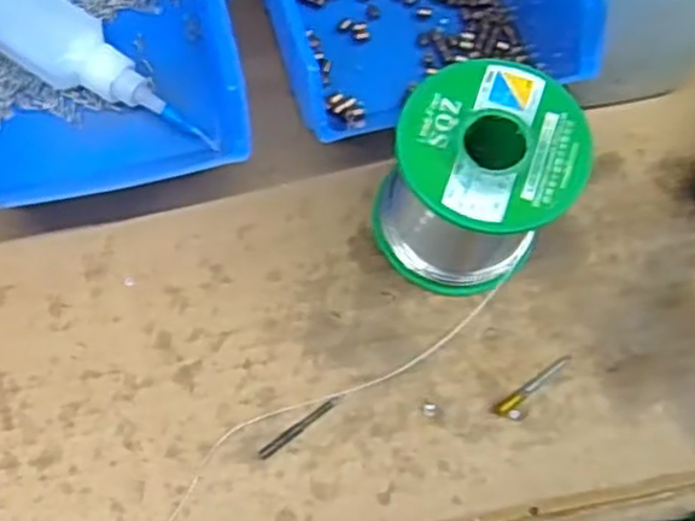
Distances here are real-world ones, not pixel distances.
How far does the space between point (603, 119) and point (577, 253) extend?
0.225 feet

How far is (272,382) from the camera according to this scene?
33.5 centimetres

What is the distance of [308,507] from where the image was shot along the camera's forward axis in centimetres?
31.9

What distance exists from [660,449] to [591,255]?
0.085 m

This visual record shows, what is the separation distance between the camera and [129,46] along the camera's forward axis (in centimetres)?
38.3

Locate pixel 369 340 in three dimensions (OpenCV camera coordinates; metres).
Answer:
(0.009, 0.034, 0.346)

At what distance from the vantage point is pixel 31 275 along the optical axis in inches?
13.40

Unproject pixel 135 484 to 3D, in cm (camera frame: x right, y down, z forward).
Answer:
(-8.5, 9.0, 31.5)

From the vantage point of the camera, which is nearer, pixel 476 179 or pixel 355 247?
pixel 476 179

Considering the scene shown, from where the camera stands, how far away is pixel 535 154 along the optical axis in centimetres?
30.5

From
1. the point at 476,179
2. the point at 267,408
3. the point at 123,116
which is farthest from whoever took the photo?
the point at 123,116

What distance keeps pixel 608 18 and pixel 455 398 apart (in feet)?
0.527

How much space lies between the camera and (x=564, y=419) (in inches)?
13.38

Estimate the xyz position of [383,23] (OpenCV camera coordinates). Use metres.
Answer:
(0.015, -0.111, 0.397)

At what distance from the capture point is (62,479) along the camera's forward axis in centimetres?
31.2

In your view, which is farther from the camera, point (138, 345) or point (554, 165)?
point (138, 345)

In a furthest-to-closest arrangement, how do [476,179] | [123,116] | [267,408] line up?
1. [123,116]
2. [267,408]
3. [476,179]

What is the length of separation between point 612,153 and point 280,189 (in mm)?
150

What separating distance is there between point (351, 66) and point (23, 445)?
0.732ft

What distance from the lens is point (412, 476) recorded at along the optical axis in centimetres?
32.7

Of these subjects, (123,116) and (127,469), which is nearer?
(127,469)

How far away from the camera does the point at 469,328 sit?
1.157ft

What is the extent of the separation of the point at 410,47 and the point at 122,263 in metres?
0.168
